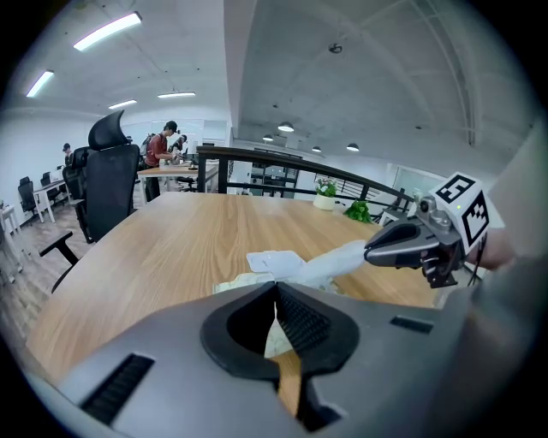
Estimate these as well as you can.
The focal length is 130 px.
The wipe at (330, 263) closer than 9 cm to the lens?
Answer:
no
The spot at pixel (330, 281) closer than 11 cm to the lens?
Answer:
no
The spot at pixel (221, 247) closer than 60 cm to the lens?
Answer:
yes
The spot at pixel (365, 159) closer than 820 cm to the lens?
Answer:
yes
The spot at pixel (282, 236) closer than 65 cm to the lens?
Answer:
yes
The spot at pixel (358, 244) closer than 10 cm to the lens?
Answer:
no
If you measured from the camera, would the spot at pixel (200, 165) or the spot at pixel (301, 162) be closer?
Answer:
the spot at pixel (200, 165)
Using depth, how far is the spot at pixel (301, 162) from the wipe at (330, 263)?
Answer:
87.5 cm
